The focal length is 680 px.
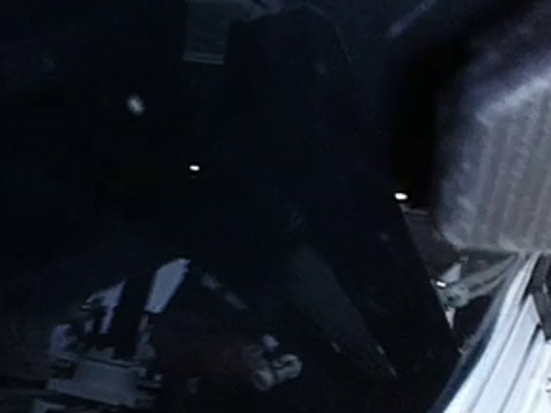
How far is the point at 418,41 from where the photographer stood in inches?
1.91

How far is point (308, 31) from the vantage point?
48 mm

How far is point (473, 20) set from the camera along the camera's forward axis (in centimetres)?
4.8

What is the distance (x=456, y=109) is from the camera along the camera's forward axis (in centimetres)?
4.6

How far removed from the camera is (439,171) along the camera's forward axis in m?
0.050

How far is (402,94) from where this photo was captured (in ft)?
0.168
